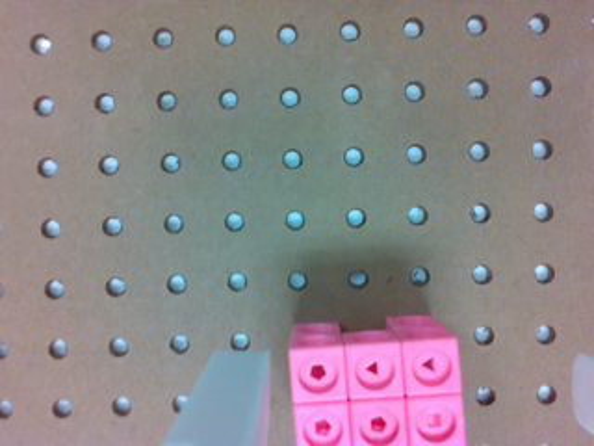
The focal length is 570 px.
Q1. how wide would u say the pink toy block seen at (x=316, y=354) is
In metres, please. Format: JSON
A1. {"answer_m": 0.019}

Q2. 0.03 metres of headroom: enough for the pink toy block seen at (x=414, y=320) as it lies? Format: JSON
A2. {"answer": true}

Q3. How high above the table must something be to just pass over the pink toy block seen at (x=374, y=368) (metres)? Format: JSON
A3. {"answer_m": 0.039}

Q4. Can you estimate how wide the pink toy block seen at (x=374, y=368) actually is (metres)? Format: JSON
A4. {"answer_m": 0.018}

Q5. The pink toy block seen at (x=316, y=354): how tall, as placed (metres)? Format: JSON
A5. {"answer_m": 0.039}

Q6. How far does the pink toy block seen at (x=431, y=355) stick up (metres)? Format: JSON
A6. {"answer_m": 0.039}

